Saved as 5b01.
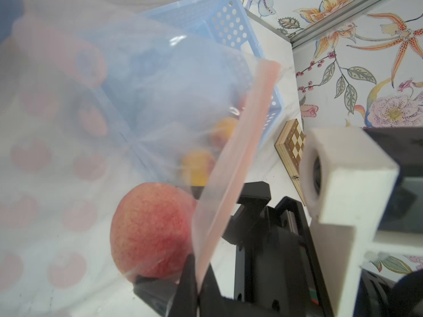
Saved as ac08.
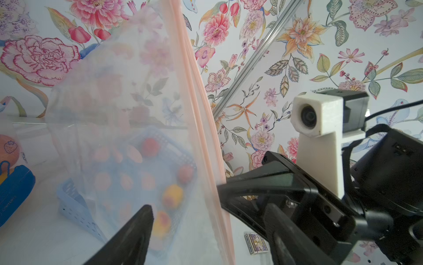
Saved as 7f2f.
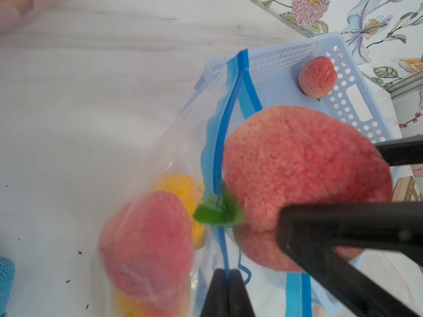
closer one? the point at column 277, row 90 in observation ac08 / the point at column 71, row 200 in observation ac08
point at column 71, row 200 in observation ac08
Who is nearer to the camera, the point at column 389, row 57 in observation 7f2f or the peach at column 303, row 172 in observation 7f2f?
peach at column 303, row 172 in observation 7f2f
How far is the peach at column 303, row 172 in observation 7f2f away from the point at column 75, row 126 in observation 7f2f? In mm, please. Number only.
208
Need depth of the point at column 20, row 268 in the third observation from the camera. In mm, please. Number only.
177
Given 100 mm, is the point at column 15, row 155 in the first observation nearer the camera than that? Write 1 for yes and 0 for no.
0
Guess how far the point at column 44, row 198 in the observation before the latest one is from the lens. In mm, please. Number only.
318
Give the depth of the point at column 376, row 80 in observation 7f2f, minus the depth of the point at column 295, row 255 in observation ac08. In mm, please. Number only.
641
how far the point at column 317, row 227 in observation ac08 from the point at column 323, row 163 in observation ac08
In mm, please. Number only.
50
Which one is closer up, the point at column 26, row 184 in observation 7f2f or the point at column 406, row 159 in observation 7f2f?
point at column 406, row 159 in observation 7f2f
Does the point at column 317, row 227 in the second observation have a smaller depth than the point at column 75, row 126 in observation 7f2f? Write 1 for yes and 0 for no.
1
